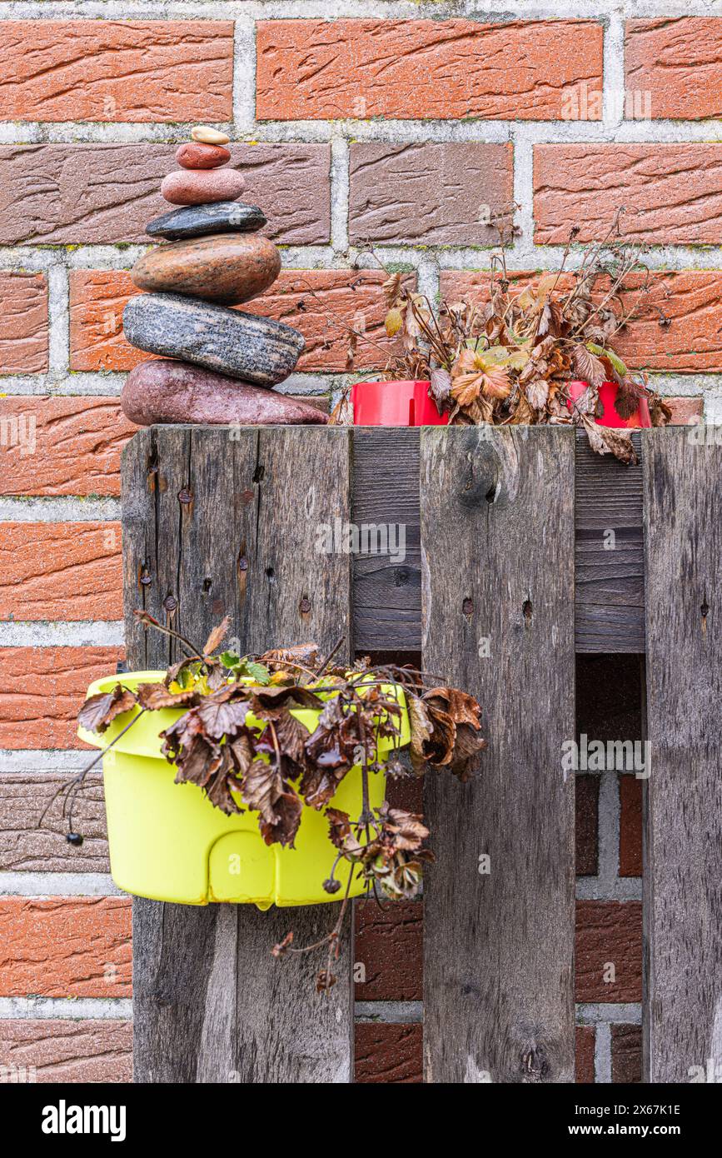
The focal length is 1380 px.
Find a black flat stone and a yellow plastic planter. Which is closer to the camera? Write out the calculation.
Black flat stone: at (213, 337), depth: about 90.7 cm
Yellow plastic planter: at (201, 831), depth: about 79.7 cm
Compare the depths: 79.7 < 90.7
Answer: yellow plastic planter
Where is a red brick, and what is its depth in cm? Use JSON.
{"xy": [422, 68], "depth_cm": 103.6}
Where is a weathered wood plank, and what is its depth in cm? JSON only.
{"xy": [522, 761], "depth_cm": 87.8}
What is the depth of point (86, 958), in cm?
105.4
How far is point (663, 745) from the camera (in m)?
0.879
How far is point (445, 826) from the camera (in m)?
0.885
